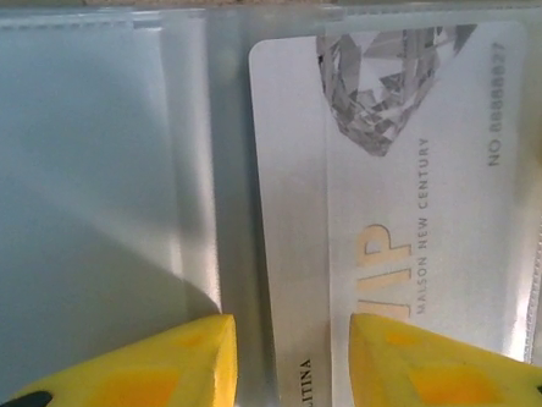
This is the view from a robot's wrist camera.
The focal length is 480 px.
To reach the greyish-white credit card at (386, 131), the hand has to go right.
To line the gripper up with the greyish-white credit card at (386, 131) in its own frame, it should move 1.7 cm to the right and 3.7 cm up.
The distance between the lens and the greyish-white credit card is 9.0 cm.
